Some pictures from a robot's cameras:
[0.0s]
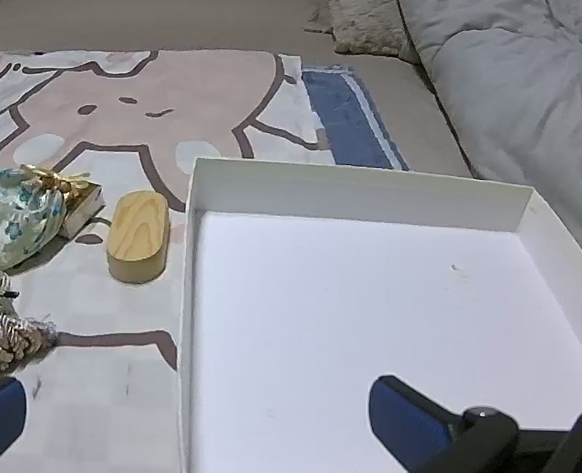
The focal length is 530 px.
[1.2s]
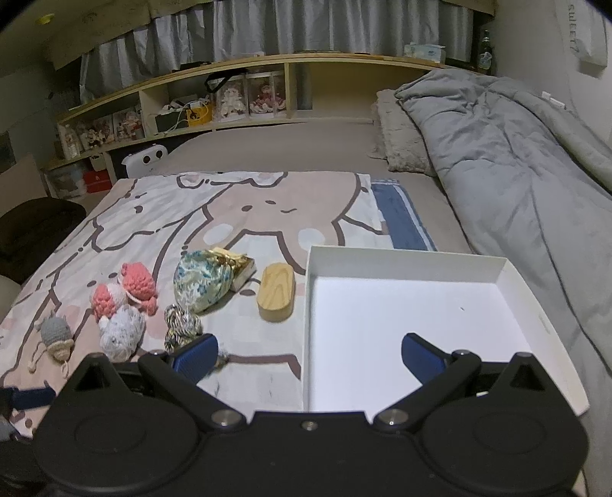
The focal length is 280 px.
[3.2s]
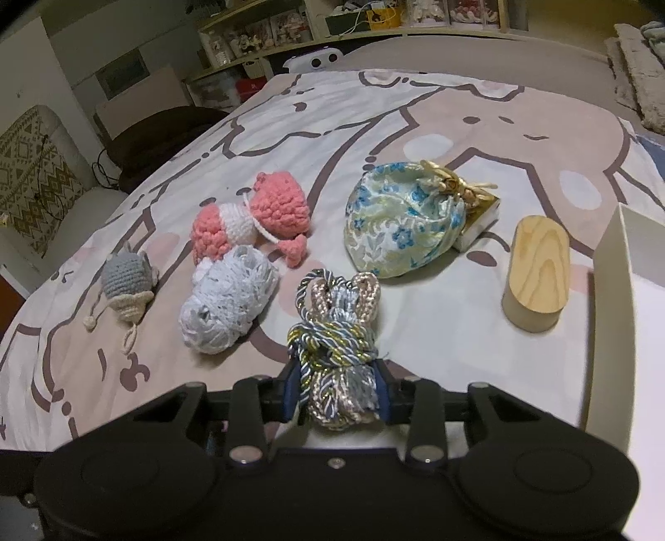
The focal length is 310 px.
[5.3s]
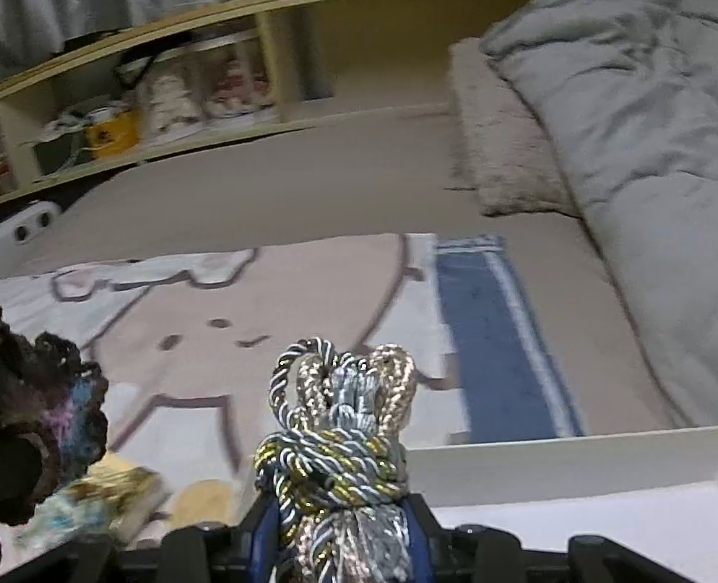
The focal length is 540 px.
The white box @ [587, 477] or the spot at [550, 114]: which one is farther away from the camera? The spot at [550, 114]
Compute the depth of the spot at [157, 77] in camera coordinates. 110.8 cm
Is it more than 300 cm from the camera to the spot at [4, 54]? No
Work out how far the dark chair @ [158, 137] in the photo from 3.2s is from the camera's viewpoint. 91.1 cm
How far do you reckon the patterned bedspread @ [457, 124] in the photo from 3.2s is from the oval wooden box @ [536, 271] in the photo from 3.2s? 24.1 cm
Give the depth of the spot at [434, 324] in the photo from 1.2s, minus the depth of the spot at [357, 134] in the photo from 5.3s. -65.5 cm
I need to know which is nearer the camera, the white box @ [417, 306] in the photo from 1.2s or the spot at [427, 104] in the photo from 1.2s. The white box @ [417, 306] in the photo from 1.2s
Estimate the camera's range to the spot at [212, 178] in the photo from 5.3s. 92.4 cm
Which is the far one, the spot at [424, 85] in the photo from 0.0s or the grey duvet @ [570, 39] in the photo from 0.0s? The spot at [424, 85] in the photo from 0.0s
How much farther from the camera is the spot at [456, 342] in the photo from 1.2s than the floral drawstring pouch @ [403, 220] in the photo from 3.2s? 11.5 cm
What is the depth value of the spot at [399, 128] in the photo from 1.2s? 75.1 cm
